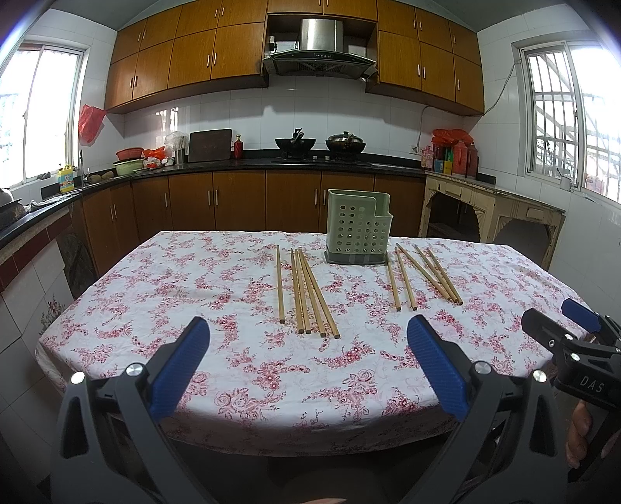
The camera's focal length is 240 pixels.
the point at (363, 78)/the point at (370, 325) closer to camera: the point at (370, 325)
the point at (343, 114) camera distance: 1.88 metres
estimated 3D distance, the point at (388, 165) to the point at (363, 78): 0.88 metres
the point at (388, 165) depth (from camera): 2.03 metres
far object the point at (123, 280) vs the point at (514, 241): the point at (514, 241)
